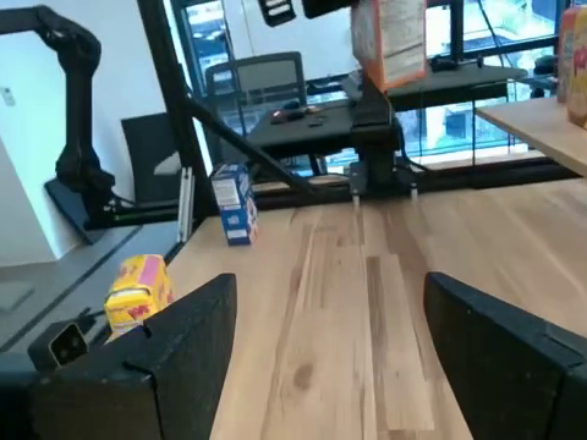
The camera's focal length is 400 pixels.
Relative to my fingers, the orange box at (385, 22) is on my right.
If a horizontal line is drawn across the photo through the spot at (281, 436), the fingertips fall above it.
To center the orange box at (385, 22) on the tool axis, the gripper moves 2 in right and 4 in up.
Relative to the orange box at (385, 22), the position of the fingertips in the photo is lower.
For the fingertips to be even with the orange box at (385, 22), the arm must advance 10 in.
